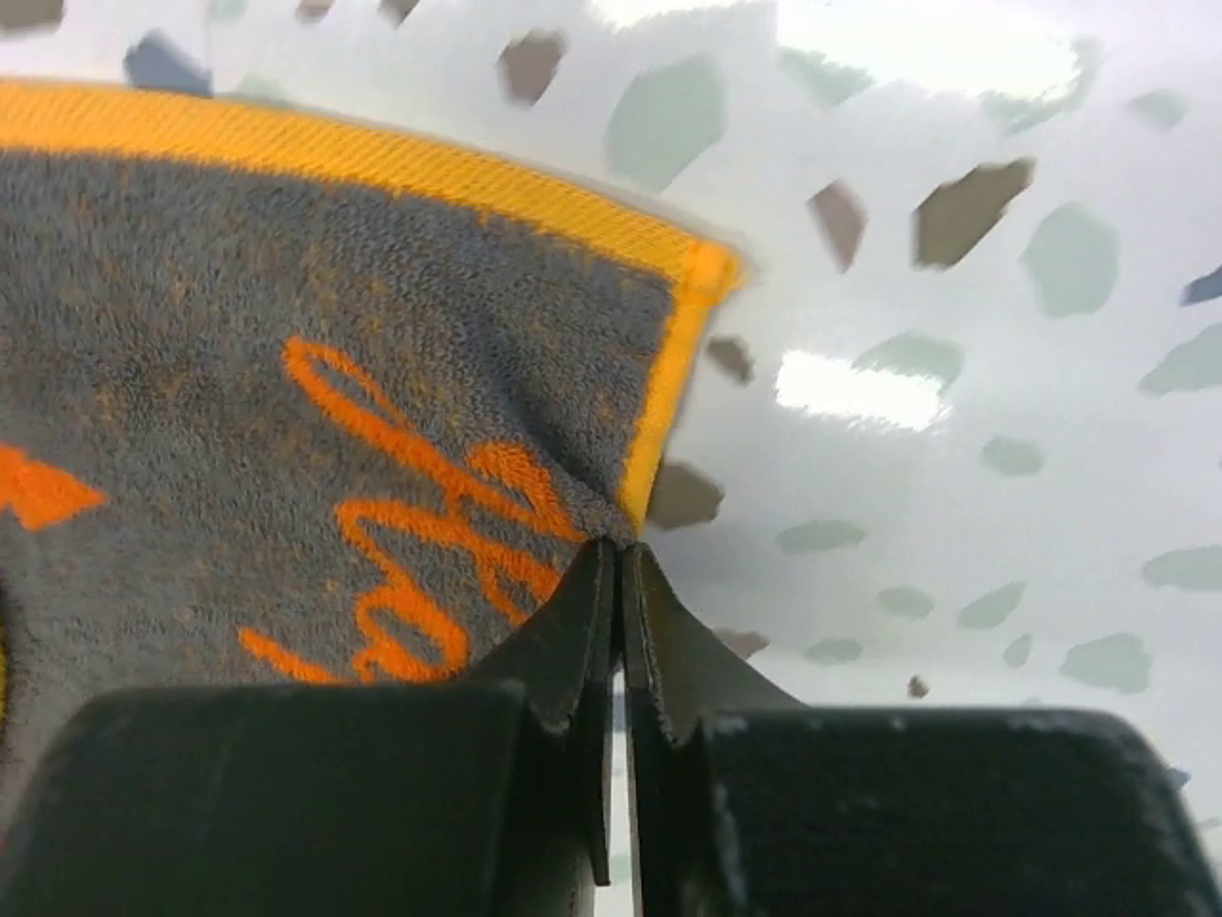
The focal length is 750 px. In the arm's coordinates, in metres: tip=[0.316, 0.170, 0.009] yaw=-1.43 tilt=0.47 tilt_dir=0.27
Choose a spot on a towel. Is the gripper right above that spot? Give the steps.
Towel: at (337, 377)
Going straight down, the gripper lands at: (620, 553)
Gap right in the image ≈ -0.052 m
Gap up in the image ≈ 0.037 m
Image right, in the arm's axes = (cos(yaw), sin(yaw)) = (cos(-1.43), sin(-1.43)) = (0.140, -0.990)
Image up, in the arm's axes = (-sin(yaw), cos(yaw)) = (0.990, 0.140)
Move = gap right * image right + gap up * image up = -0.052 * (0.140, -0.990) + 0.037 * (0.990, 0.140) = (0.029, 0.057) m
Target = tip + move = (0.316, 0.170) + (0.029, 0.057) = (0.345, 0.227) m
Distance to move = sqrt(0.029^2 + 0.057^2) = 0.064 m
Lined up (within 0.02 m)? 0.064 >= 0.02, so no
